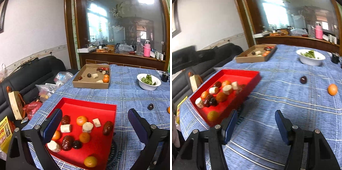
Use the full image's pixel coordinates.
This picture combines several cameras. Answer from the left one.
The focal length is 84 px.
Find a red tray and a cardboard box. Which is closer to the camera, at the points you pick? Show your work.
Red tray: at (87, 104), depth ≈ 32.8 cm
Cardboard box: at (91, 84), depth ≈ 44.3 cm
Comparison: 32.8 < 44.3
Answer: red tray
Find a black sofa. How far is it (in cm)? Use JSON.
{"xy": [28, 78], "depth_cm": 81.6}
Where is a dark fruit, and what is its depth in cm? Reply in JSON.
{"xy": [150, 106], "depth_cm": 28.1}
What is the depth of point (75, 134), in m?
0.231
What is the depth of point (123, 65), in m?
0.918
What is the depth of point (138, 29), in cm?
75.2
